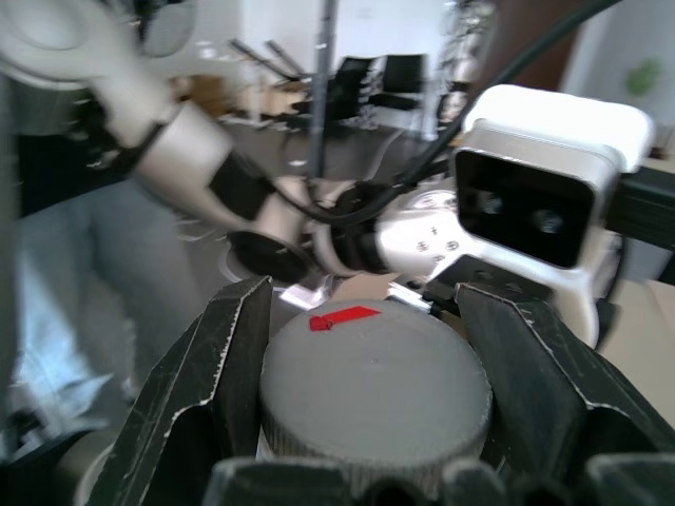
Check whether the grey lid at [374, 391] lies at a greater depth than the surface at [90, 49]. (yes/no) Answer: no
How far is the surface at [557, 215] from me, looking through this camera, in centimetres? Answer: 11.4 cm
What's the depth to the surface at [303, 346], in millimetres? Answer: 88 mm
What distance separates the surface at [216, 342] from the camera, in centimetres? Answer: 6.9 cm
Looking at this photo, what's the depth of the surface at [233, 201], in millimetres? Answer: 280 mm
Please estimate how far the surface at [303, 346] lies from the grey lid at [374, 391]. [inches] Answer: 0.7 in
